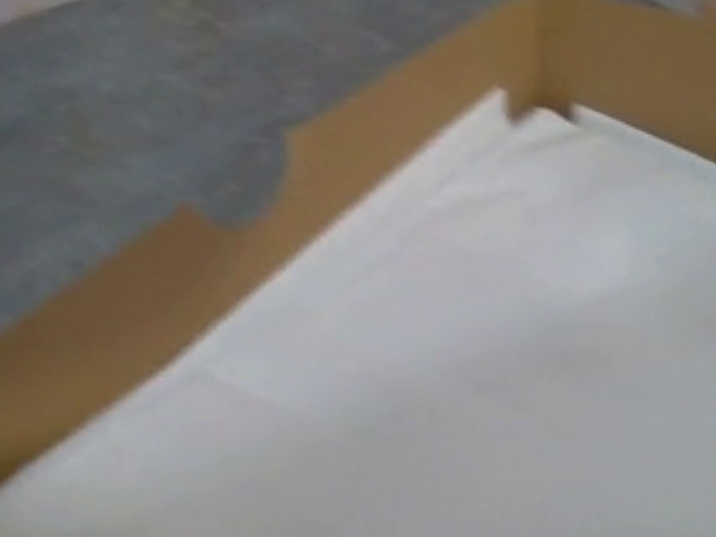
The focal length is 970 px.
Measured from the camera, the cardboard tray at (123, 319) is 0.21m away.
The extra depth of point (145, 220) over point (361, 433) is 0.13m.
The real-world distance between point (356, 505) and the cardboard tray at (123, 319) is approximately 0.06m.
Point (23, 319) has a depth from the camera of 0.19m.
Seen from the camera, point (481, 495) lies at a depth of 0.18m.
